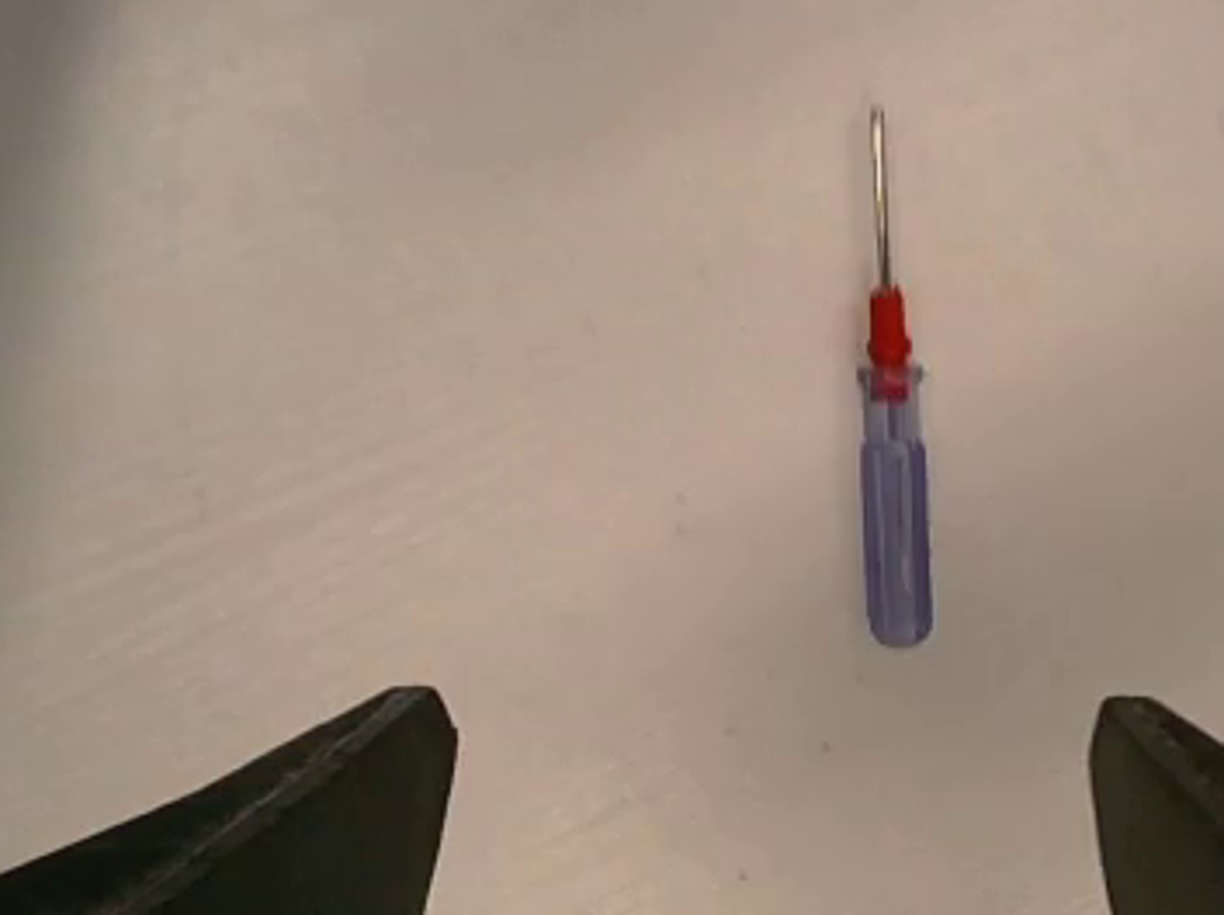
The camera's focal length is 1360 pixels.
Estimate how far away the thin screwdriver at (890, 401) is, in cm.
32.2
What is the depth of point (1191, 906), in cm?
11.2
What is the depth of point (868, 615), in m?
0.334
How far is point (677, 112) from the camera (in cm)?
30.5
